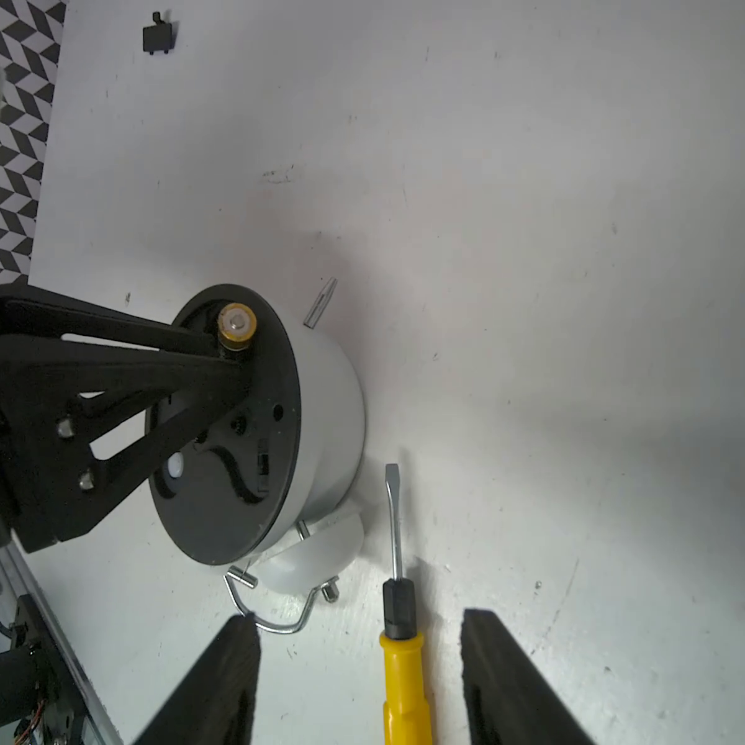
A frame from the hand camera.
Which horizontal and vertical shift centers the end effector on the yellow-handled screwdriver at pixel (403, 684) in cm? Number only. Use signs: + is right and down. Answer: +3.2, +8.0
Project the fingertip-to-yellow-handled screwdriver at pixel (403, 684) vector onto the approach axis: how long is it in cm? Number only. Answer: 3.2
